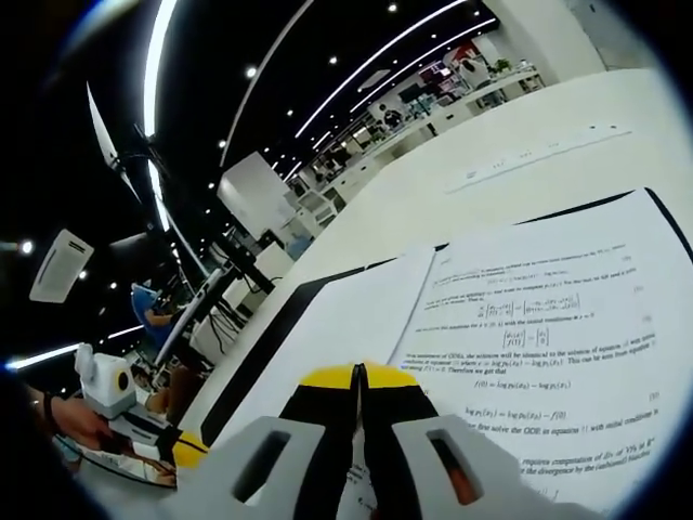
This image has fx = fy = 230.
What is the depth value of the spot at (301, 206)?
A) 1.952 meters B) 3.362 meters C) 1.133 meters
B
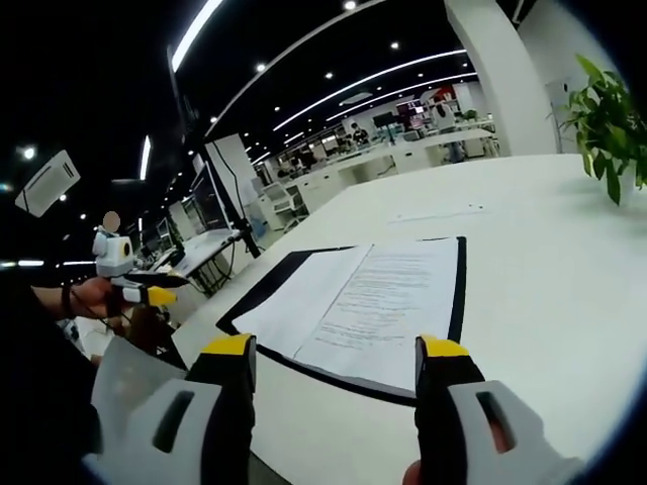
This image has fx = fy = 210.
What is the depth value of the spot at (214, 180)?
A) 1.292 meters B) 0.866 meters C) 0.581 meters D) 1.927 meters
C
